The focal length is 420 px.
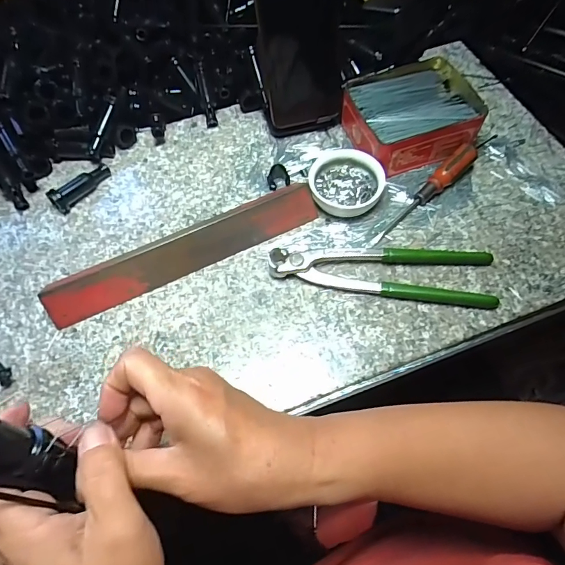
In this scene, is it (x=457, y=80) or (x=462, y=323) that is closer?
(x=462, y=323)

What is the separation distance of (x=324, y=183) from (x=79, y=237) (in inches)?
9.96

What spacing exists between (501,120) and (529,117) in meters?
0.031

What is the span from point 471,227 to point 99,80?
420 mm

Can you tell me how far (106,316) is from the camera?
0.375 metres

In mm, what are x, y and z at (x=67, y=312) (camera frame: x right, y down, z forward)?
(-189, 27, 367)

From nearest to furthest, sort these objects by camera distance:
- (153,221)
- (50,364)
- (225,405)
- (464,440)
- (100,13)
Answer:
(225,405) < (464,440) < (50,364) < (153,221) < (100,13)

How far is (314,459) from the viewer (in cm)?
22.2

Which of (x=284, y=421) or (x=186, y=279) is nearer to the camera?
(x=284, y=421)

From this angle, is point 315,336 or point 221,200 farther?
point 221,200

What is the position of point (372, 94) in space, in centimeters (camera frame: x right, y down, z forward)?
(9.8, -20.4, 45.2)

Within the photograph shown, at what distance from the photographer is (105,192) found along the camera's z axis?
44.4cm

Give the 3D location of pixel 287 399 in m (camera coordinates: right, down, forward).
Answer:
(0.004, 0.094, 0.335)

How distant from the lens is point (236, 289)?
0.384 metres

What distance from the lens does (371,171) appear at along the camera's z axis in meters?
0.417

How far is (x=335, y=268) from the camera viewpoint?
1.281 feet

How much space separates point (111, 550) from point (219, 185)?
34.2cm

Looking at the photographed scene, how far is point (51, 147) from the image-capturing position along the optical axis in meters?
0.456

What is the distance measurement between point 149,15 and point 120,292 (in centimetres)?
33.0

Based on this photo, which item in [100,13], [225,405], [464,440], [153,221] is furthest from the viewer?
[100,13]

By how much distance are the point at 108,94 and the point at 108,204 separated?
0.123 m

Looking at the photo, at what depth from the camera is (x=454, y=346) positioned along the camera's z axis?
35.5cm

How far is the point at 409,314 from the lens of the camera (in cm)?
36.6
